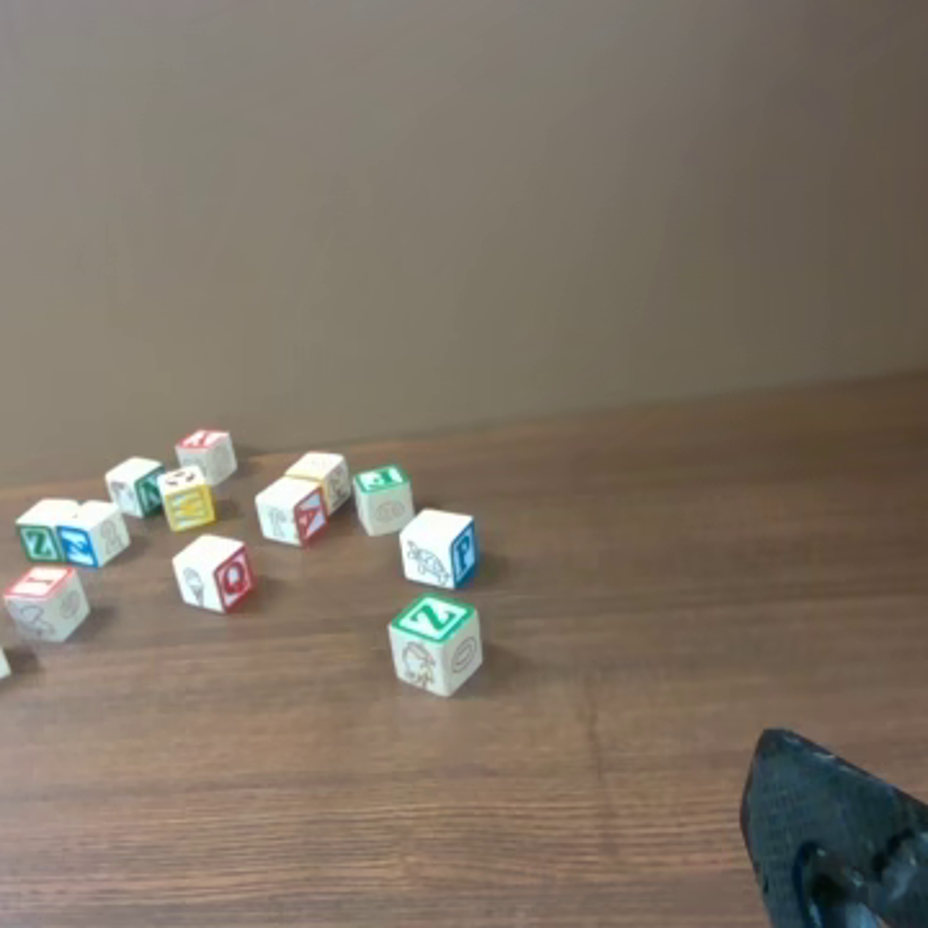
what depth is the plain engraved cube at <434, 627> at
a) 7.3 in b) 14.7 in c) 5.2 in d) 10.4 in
b)
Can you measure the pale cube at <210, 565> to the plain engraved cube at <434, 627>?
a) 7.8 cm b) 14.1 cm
b)
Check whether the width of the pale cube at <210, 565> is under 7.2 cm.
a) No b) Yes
b)
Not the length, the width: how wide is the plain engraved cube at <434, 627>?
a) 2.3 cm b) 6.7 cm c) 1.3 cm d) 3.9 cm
d)
